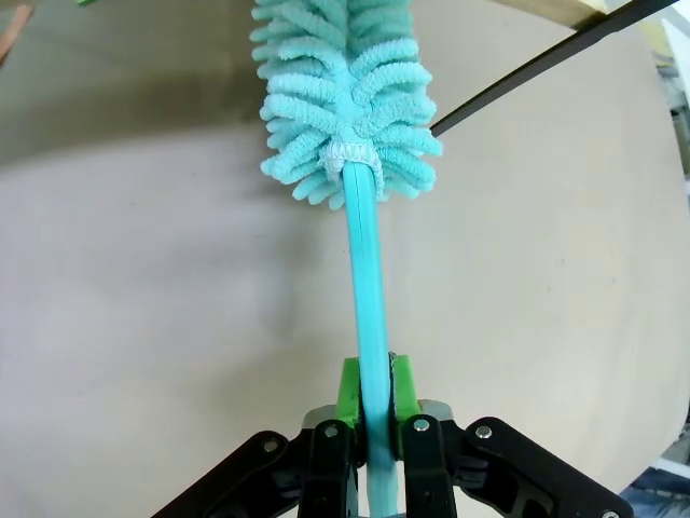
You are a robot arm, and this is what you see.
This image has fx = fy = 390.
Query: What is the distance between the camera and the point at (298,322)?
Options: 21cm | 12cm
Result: 21cm
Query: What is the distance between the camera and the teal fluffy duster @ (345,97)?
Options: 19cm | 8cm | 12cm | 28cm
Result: 12cm
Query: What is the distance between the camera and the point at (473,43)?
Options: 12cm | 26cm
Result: 26cm
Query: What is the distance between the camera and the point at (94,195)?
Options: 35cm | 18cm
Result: 18cm
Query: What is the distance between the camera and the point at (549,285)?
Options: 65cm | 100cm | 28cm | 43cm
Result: 28cm
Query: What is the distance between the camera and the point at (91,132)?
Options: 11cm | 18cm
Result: 18cm
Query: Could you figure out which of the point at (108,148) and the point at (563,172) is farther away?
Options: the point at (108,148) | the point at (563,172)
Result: the point at (563,172)
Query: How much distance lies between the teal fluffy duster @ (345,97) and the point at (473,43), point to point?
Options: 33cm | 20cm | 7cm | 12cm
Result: 20cm
